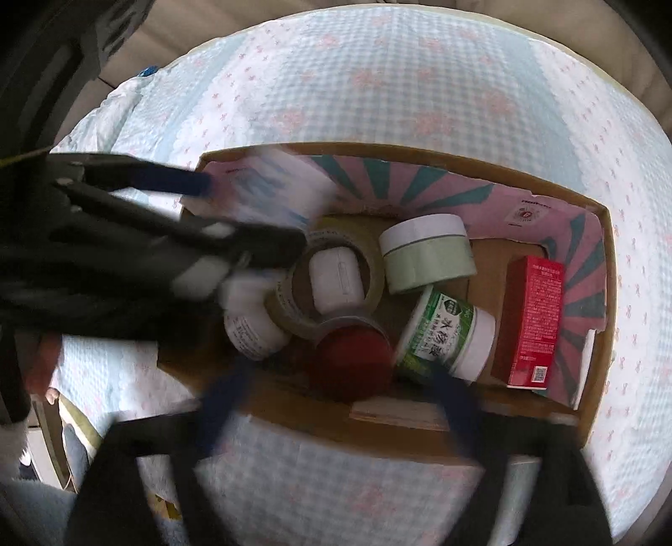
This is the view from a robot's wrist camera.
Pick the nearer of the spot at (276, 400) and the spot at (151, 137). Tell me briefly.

The spot at (276, 400) is closer to the camera.

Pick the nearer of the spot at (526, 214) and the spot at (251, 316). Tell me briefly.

The spot at (526, 214) is closer to the camera.

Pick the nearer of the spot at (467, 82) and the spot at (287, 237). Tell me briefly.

The spot at (287, 237) is closer to the camera.

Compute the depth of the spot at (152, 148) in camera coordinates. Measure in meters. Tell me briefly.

0.332 meters, roughly.

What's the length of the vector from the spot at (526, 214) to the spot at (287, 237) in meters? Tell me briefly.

Roughly 0.158 meters in a straight line.

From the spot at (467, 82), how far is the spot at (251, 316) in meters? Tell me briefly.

My estimate is 0.357 meters.

